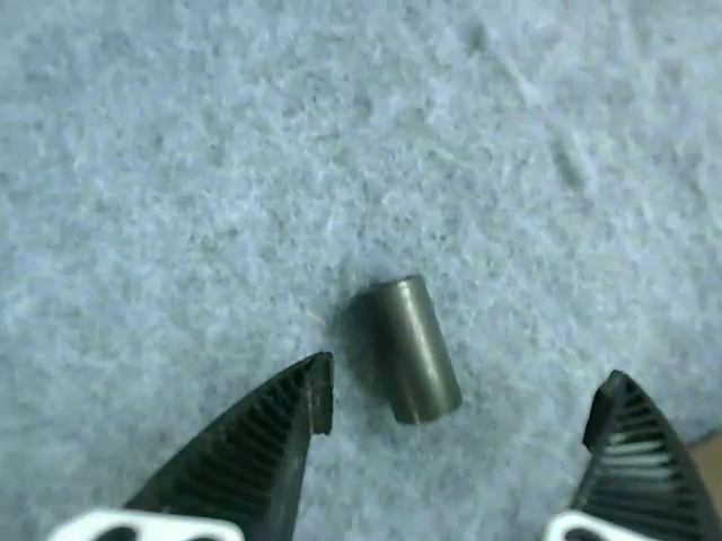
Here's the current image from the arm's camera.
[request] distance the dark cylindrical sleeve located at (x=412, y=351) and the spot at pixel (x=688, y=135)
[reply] Close to 9.7cm.
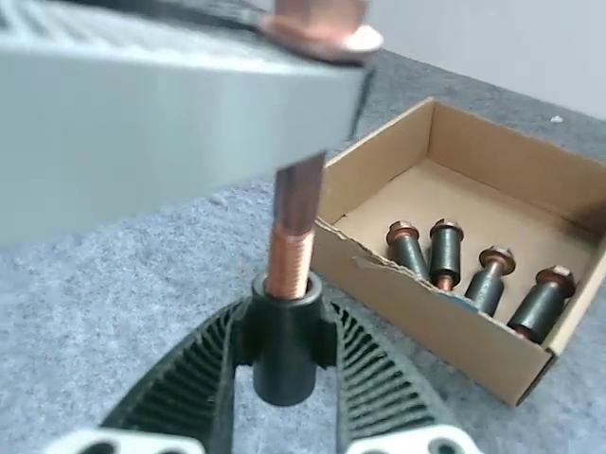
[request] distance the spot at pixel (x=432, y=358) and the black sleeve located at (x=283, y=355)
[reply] Close to 13.4cm.
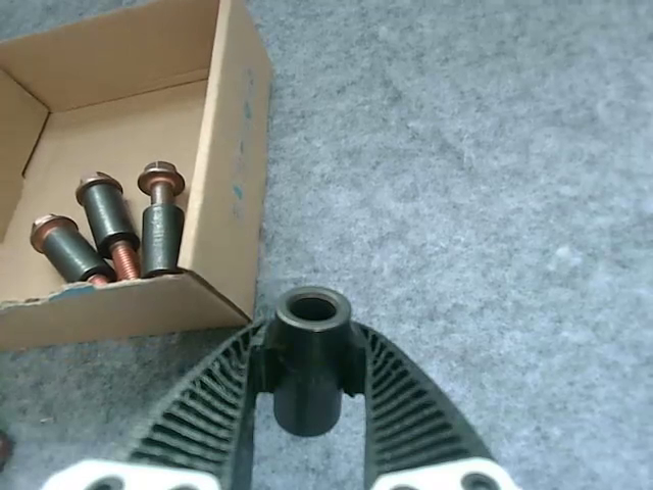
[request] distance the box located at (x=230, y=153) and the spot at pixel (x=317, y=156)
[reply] Close to 4.9cm.
